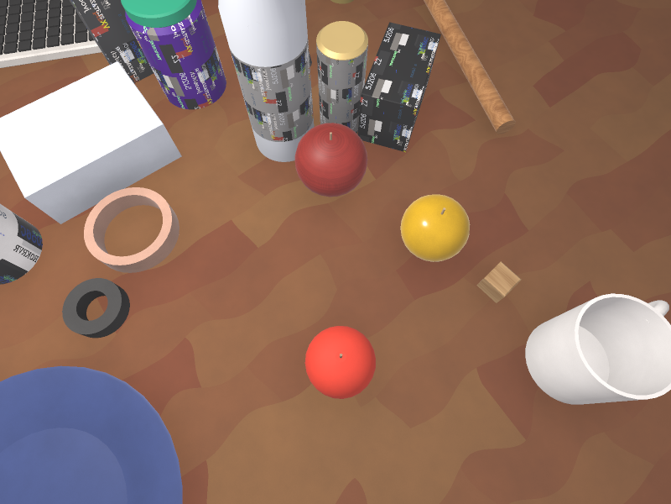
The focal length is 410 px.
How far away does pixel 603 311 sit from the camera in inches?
15.33

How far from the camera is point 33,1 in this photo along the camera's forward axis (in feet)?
1.988

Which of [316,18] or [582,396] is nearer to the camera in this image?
[582,396]

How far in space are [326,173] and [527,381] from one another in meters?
0.296

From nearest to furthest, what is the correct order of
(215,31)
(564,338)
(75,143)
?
1. (564,338)
2. (75,143)
3. (215,31)

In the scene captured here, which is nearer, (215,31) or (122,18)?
(122,18)

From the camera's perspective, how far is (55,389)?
1.317ft

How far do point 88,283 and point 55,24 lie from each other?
1.340 feet

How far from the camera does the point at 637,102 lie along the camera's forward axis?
1.827 ft

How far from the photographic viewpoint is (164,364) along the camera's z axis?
0.425 m

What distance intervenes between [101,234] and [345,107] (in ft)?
1.032

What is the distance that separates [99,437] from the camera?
0.395 meters

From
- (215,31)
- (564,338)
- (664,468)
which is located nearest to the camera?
(564,338)

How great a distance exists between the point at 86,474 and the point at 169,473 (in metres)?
0.083

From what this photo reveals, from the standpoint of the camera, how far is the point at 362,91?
1.508 ft

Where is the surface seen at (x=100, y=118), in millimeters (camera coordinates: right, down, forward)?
(-266, -151, 467)

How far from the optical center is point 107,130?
0.461 meters

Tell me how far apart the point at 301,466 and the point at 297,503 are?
30 mm

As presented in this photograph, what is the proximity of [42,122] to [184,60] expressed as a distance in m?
0.173

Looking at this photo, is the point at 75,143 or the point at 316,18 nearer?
the point at 75,143

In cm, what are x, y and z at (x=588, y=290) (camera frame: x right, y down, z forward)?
(27.9, 4.2, 45.6)

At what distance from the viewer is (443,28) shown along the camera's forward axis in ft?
1.921

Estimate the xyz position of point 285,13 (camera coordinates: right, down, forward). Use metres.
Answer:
(-0.042, -0.199, 0.345)
